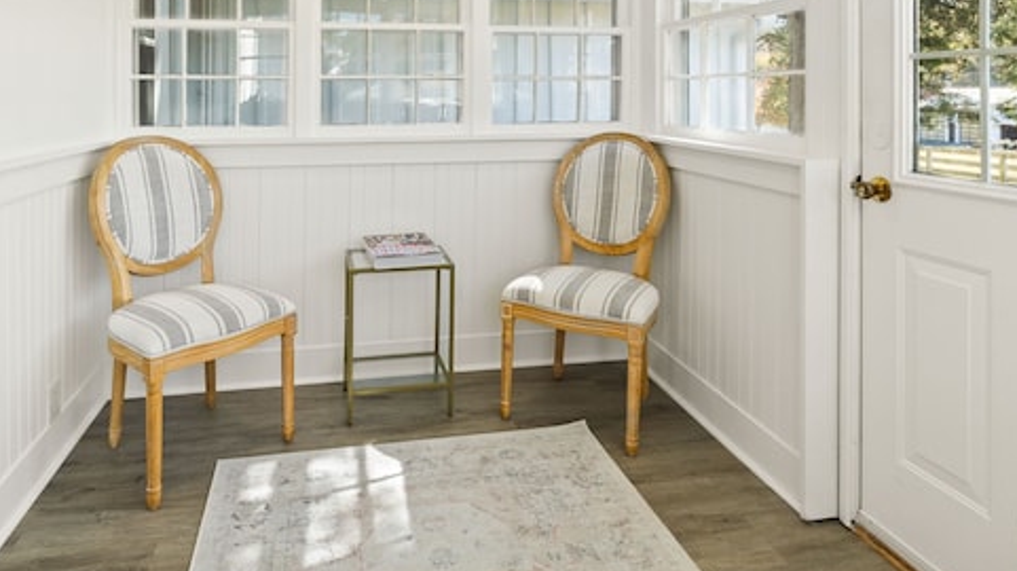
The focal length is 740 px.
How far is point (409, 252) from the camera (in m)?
2.988
